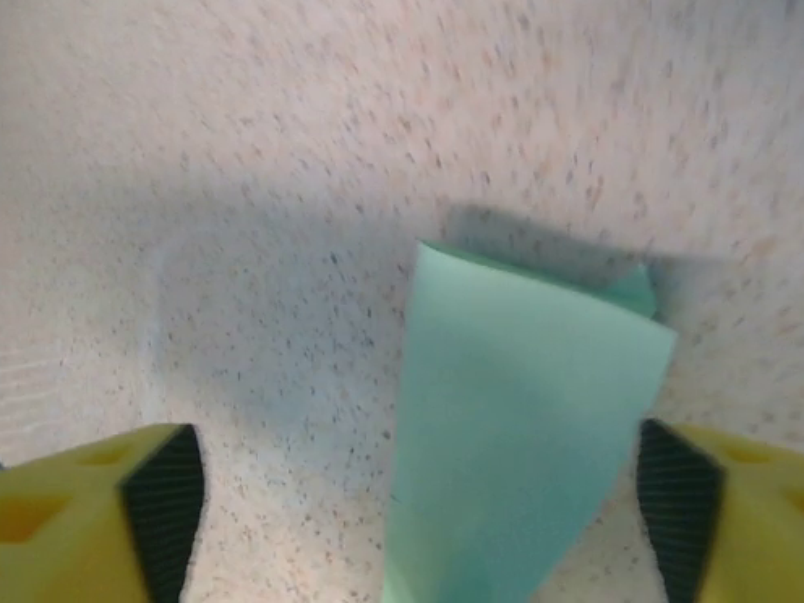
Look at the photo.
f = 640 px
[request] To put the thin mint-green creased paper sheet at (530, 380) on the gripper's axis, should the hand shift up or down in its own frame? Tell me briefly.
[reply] It's down in the gripper's frame.
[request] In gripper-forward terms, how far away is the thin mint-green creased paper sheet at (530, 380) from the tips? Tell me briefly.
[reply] Still 3.4in.
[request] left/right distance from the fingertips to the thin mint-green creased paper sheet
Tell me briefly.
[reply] Just about 1.4in right.
